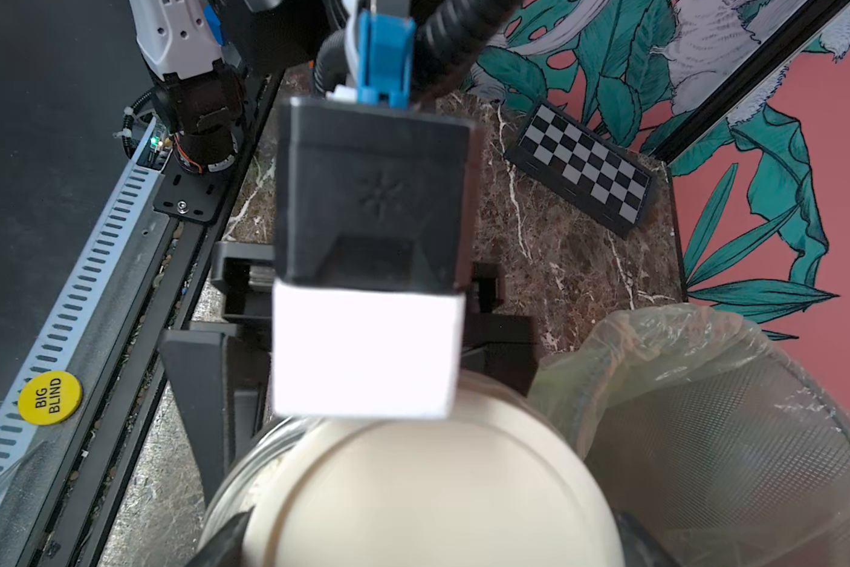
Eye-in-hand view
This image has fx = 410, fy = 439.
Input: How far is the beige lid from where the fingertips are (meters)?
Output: 0.015 metres
